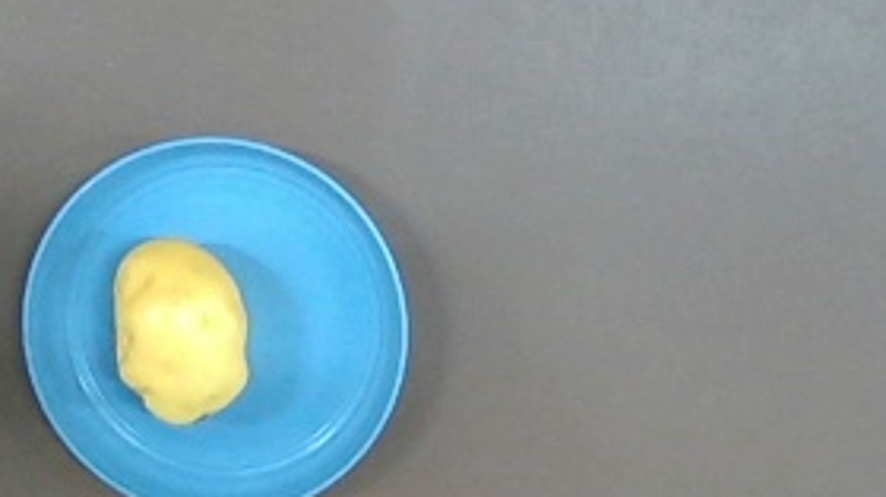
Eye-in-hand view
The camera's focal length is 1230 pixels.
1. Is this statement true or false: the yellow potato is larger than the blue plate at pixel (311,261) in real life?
false
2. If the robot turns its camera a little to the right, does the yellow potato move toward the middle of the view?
no
